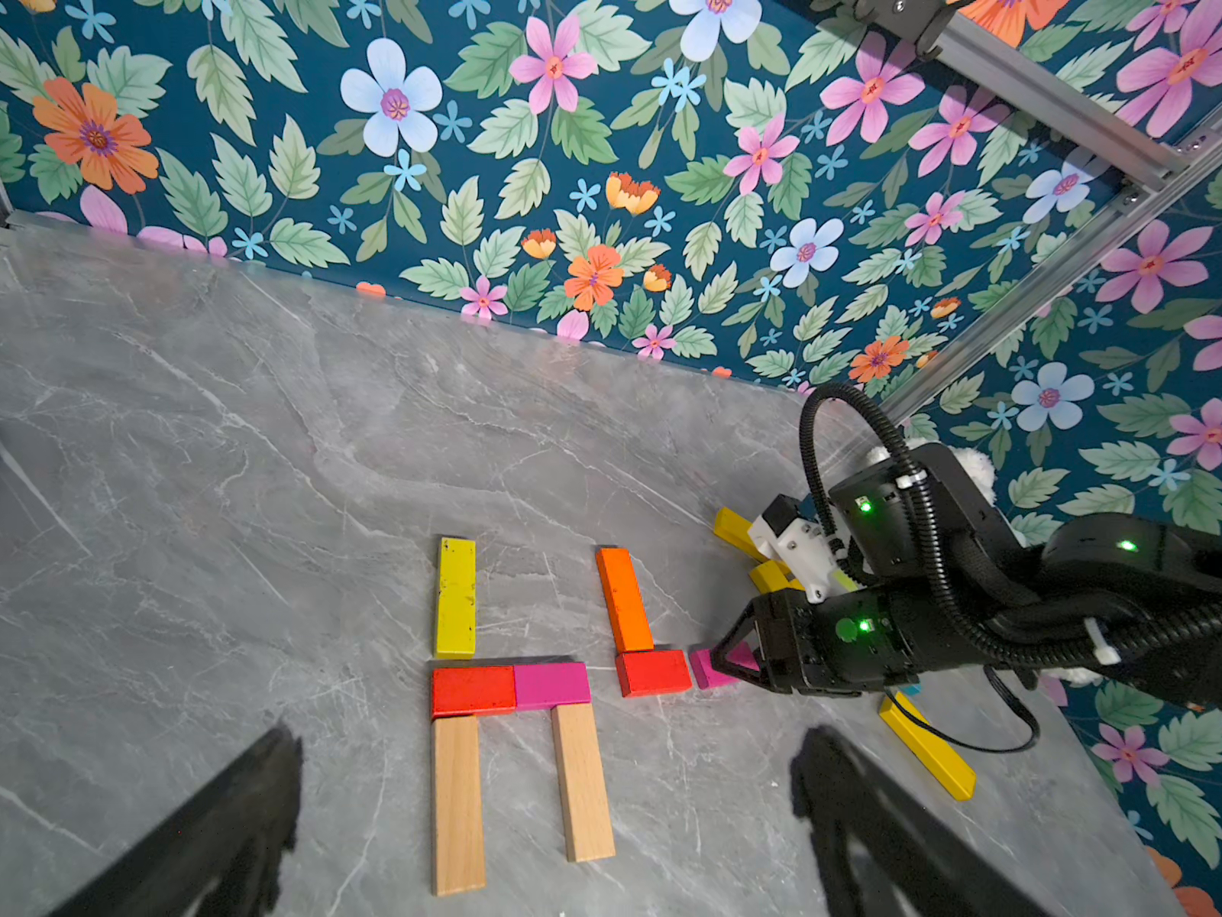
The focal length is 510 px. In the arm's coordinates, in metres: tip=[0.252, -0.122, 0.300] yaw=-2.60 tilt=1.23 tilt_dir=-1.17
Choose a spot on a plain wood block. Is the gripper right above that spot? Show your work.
Plain wood block: pixel (577, 743)
Going straight down, the gripper lands at: (380, 889)
Error right in the image ~ 0.120 m
Error up in the image ~ 0.081 m
Image right, in the arm's axes = (cos(yaw), sin(yaw)) = (cos(-2.60), sin(-2.60)) = (-0.857, -0.516)
Image up, in the arm's axes = (-sin(yaw), cos(yaw)) = (0.516, -0.857)
Move = error right * image right + error up * image up = 0.120 * (-0.857, -0.516) + 0.081 * (0.516, -0.857) = (-0.061, -0.131) m
Target = tip + move = (0.252, -0.122) + (-0.061, -0.131) = (0.191, -0.253) m
Distance to move = sqrt((-0.061)**2 + (-0.131)**2) = 0.145 m
Lined up (within 0.02 m)? 0.145 >= 0.02, so no
